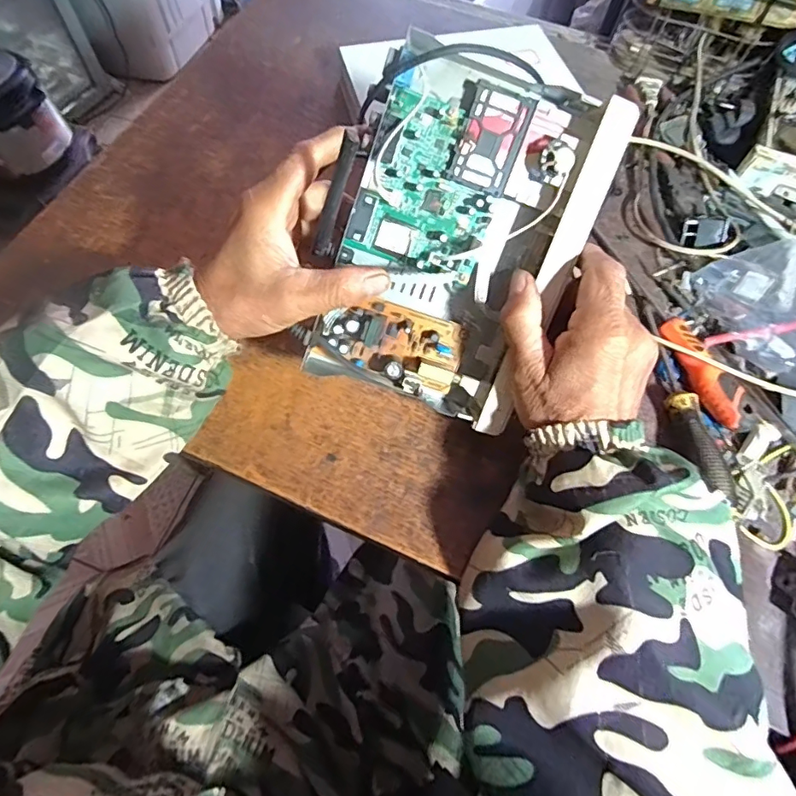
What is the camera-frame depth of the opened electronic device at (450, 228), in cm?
32.9
